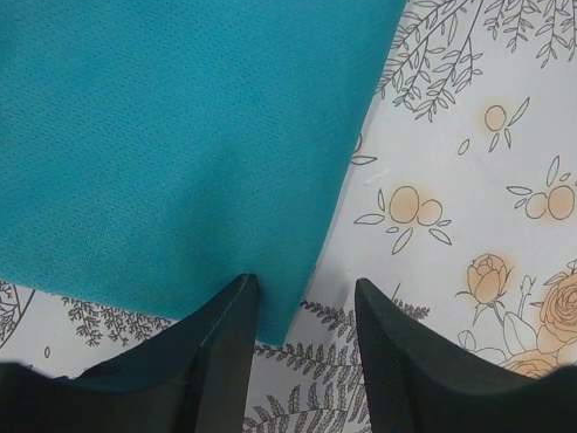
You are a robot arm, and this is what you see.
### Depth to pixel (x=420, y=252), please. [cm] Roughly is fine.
16

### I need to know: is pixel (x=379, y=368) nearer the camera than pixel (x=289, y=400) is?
Yes

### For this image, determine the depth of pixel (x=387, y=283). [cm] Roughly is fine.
16

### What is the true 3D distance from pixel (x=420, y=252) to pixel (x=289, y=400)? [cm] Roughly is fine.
7

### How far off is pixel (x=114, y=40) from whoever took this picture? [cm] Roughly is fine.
13

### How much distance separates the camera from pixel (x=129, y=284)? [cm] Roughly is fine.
14

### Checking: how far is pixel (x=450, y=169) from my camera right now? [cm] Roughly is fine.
16

